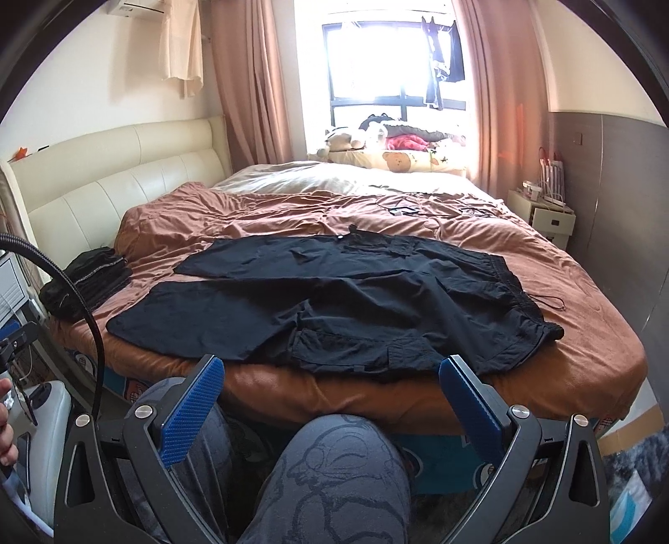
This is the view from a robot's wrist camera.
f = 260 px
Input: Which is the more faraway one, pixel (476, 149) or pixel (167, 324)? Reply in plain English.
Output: As for pixel (476, 149) and pixel (167, 324), the farther away is pixel (476, 149).
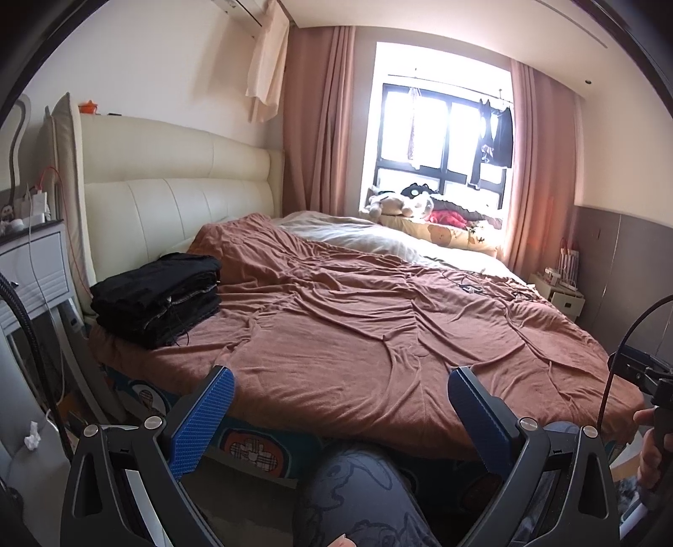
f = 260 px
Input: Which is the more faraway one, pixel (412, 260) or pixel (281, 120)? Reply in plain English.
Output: As for pixel (412, 260) and pixel (281, 120), the farther away is pixel (281, 120).
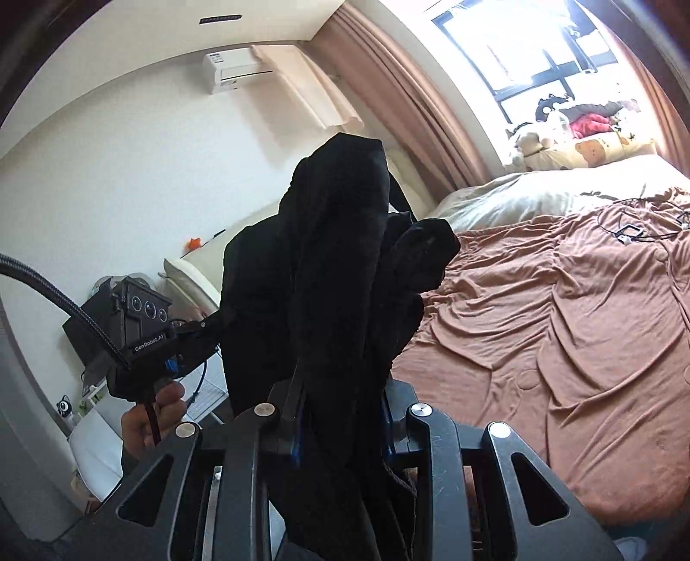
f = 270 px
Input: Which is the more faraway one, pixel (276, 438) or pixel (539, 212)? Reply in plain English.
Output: As for pixel (276, 438) and pixel (539, 212), the farther away is pixel (539, 212).
